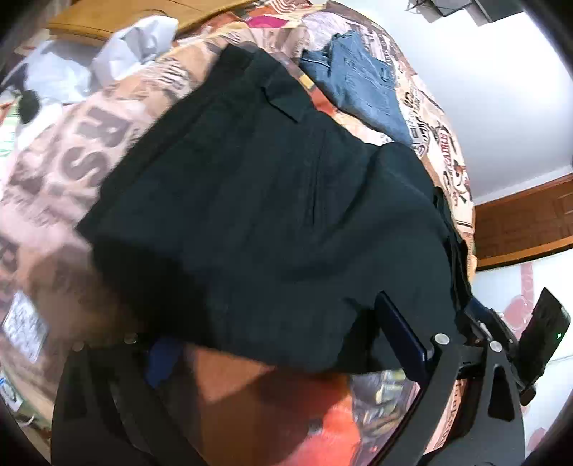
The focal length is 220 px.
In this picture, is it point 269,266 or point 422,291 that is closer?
point 269,266

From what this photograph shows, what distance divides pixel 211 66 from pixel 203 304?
159 mm

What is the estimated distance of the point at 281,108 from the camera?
0.14 metres

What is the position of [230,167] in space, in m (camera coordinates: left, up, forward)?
(0.031, 0.035, 0.112)

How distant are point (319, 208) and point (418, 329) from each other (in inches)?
3.57

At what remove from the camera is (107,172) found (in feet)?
0.26

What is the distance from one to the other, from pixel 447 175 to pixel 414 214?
0.40 meters

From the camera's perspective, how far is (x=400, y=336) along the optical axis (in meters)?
0.08

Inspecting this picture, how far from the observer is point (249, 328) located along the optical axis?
0.293 ft

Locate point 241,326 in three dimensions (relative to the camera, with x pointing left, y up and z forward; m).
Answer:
(0.020, -0.041, 0.089)

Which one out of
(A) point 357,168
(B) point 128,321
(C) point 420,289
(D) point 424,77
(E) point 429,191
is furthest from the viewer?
(D) point 424,77

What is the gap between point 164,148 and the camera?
0.09 meters

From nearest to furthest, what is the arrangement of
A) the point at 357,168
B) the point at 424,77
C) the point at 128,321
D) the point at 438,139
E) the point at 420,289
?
the point at 128,321
the point at 420,289
the point at 357,168
the point at 438,139
the point at 424,77

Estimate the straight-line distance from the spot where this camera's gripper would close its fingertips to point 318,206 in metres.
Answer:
0.06

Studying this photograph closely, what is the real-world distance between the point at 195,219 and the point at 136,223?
0.03 meters

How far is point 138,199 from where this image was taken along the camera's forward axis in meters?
0.08

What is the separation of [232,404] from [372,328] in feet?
0.28

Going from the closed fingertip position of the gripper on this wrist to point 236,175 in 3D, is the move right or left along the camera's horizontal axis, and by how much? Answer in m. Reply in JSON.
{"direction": "left", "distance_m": 0.027}

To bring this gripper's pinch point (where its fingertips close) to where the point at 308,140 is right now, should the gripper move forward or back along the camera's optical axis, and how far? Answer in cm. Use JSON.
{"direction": "forward", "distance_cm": 2.7}

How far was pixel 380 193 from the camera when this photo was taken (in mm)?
163

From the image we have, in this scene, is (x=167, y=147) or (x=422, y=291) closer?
(x=167, y=147)

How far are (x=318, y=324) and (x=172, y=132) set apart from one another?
12.2 centimetres

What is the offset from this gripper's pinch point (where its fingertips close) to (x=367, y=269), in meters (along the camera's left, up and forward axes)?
(-0.051, 0.011, 0.001)

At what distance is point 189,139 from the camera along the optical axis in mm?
98

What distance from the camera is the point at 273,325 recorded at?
0.09m

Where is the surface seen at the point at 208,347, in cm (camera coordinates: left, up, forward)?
(3.4, -5.1, 8.2)
